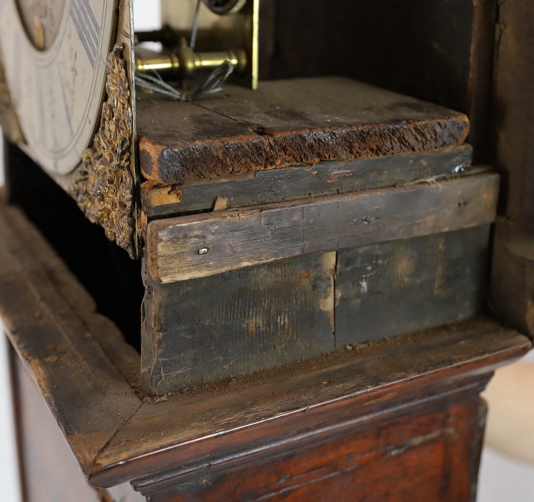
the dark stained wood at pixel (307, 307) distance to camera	49 cm
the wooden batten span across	2 cm
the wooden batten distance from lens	46 cm
